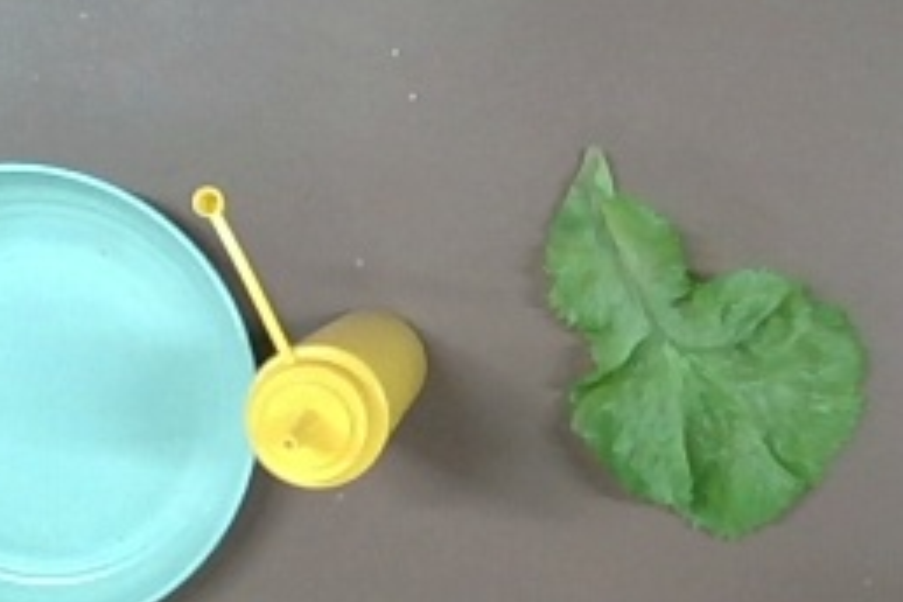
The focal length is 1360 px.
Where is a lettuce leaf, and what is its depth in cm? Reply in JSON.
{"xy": [719, 404], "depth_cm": 57.0}
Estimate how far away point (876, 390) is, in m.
0.585
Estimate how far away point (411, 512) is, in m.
0.589
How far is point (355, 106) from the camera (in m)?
0.573
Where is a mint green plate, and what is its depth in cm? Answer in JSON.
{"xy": [19, 379], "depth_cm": 57.4}
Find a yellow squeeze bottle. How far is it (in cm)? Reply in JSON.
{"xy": [327, 397], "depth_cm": 42.9}
